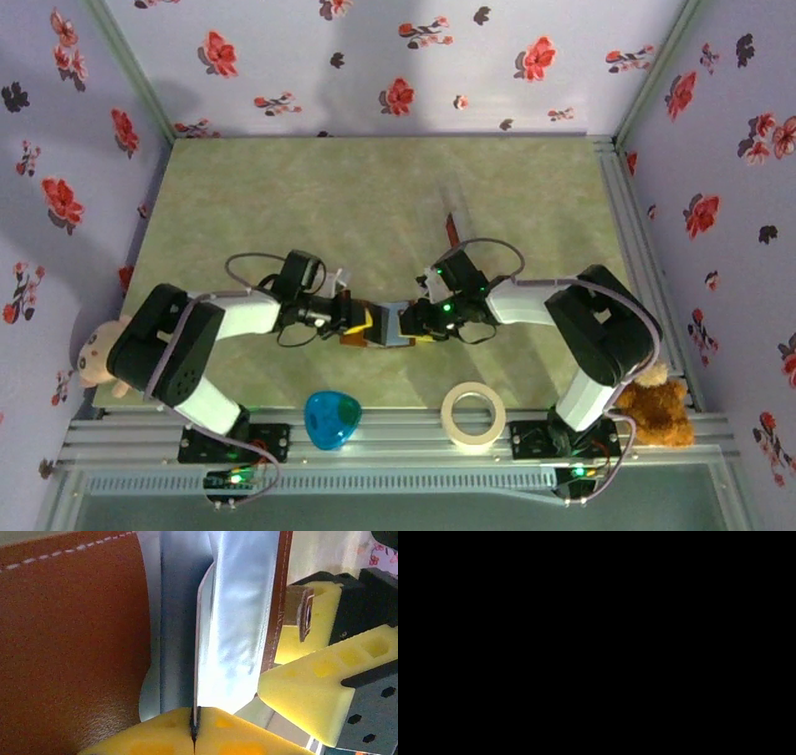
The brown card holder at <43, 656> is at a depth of 7.1 centimetres.
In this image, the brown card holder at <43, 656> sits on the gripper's left.
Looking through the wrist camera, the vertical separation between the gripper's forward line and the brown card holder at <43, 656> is 2.8 centimetres up.
